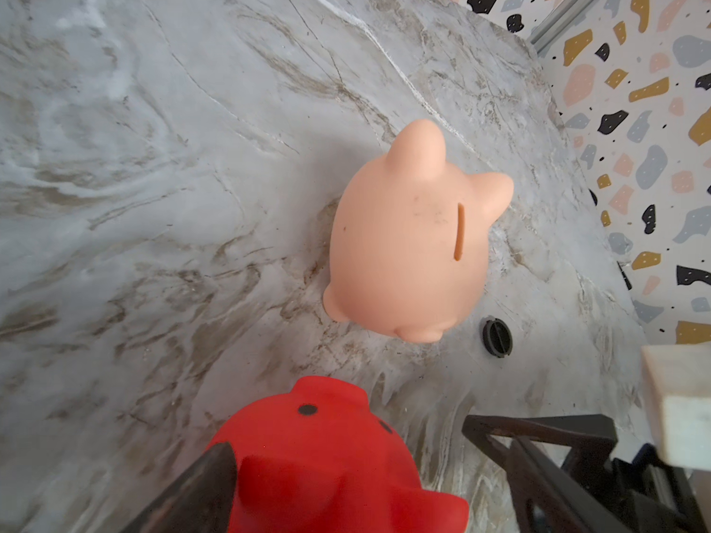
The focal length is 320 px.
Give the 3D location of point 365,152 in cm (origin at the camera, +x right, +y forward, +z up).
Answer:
(1.0, 29.2, 9.6)

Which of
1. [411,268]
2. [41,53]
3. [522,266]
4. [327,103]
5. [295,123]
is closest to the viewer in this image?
[411,268]

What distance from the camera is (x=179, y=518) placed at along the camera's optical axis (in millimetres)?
66

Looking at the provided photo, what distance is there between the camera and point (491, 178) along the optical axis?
0.18 meters

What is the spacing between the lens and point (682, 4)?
0.45 metres

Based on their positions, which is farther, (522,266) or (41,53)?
(522,266)

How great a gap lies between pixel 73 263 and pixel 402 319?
0.557 feet

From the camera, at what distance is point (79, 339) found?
16.1 cm

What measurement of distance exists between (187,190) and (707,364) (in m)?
0.26

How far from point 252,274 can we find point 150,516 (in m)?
0.15

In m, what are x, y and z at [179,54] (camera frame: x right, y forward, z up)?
(-0.121, 0.233, 0.138)

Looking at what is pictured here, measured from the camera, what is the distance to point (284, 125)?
0.845 feet

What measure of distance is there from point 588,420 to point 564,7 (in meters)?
0.68

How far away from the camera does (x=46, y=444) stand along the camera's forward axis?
0.14m

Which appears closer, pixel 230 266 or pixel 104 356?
pixel 104 356

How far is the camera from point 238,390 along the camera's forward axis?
0.609 feet

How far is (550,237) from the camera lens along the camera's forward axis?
16.25 inches

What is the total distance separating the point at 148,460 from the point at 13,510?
0.149ft

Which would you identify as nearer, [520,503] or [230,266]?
[520,503]

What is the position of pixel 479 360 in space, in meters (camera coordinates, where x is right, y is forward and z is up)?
(0.114, 0.284, -0.081)

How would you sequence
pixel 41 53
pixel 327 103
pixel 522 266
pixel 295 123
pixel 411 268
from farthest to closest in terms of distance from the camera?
pixel 522 266
pixel 327 103
pixel 295 123
pixel 41 53
pixel 411 268

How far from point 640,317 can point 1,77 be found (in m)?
0.77

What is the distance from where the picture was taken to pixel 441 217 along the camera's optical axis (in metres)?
0.16
